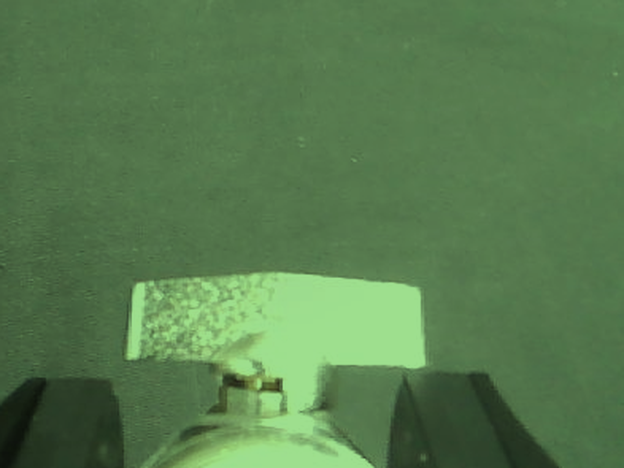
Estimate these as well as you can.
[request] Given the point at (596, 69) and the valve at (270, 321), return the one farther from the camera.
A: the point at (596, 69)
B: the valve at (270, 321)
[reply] A
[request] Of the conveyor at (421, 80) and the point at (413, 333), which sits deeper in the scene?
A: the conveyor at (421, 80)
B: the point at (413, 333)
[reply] A
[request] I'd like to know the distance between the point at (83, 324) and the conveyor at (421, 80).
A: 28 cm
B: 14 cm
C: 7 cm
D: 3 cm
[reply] A
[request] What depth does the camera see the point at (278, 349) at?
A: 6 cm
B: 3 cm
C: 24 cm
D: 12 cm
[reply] D
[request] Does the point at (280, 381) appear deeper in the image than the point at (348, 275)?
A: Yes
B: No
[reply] B
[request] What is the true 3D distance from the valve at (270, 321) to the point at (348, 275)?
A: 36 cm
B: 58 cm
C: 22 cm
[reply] A
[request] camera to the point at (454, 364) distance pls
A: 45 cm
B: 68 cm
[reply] A
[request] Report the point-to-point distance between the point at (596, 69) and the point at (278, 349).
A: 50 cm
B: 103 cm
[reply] A
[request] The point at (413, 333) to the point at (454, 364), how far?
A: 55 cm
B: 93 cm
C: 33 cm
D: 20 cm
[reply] C
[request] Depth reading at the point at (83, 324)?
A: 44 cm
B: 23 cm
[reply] A
